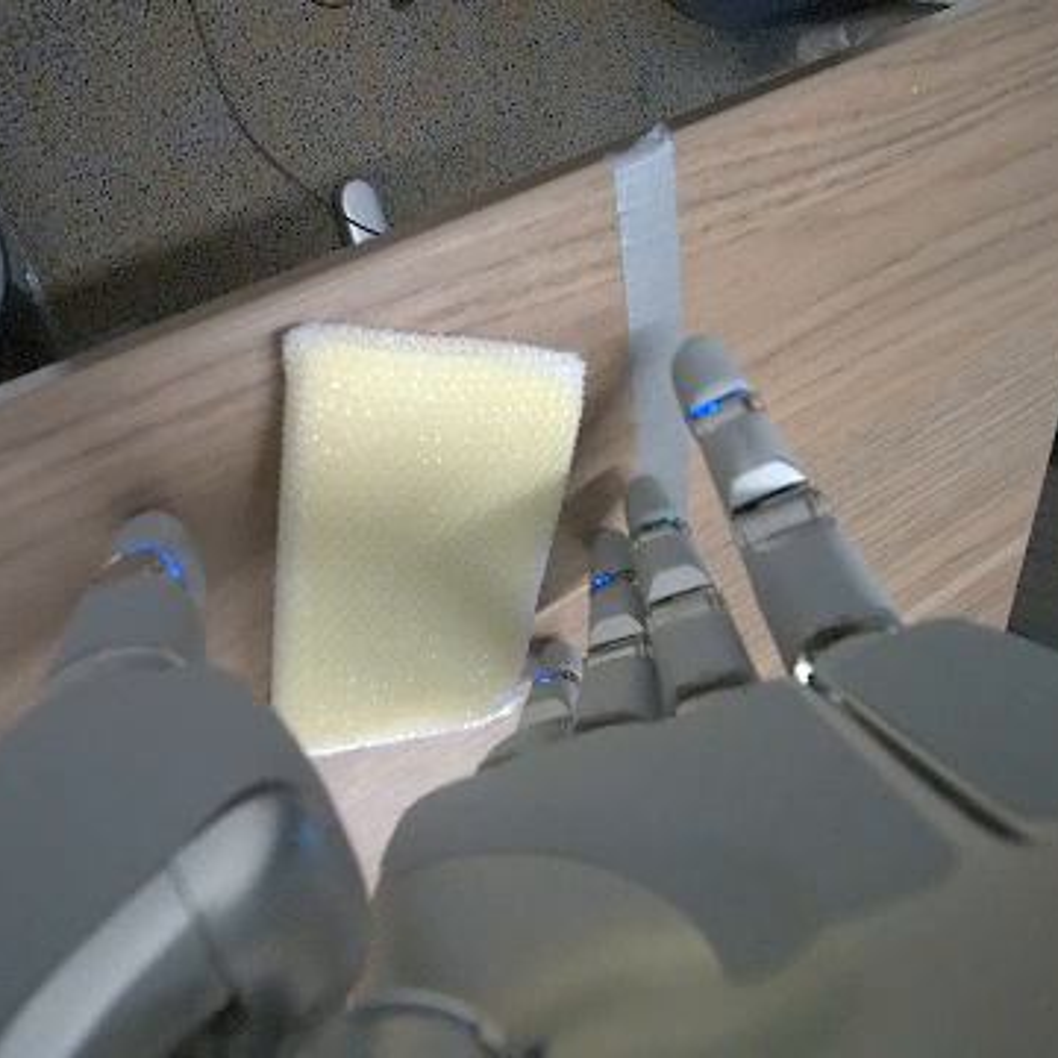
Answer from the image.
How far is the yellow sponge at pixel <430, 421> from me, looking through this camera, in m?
0.154 m
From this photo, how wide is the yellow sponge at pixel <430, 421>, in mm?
71 mm
